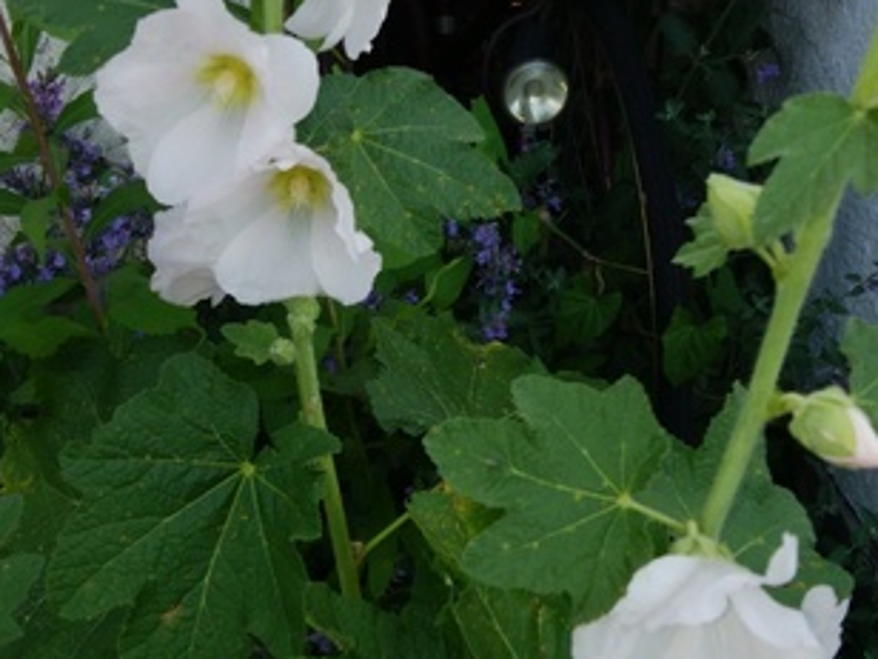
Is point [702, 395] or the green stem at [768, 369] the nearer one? The green stem at [768, 369].
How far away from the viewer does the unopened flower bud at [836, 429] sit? The depth is 101 cm.
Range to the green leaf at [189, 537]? Estimated at 127 cm.
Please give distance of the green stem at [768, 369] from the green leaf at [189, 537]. Roughly 36 cm.
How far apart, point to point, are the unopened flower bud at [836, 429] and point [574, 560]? Just about 15 cm.
